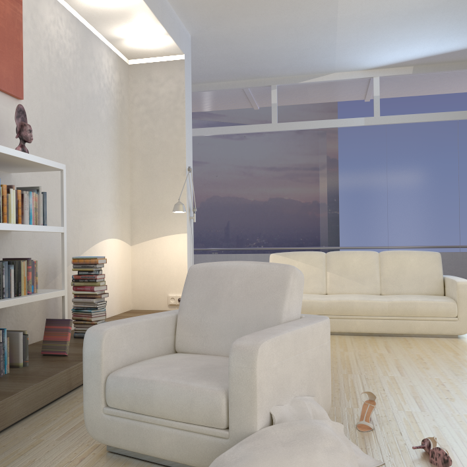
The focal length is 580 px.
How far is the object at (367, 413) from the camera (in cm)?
305.2
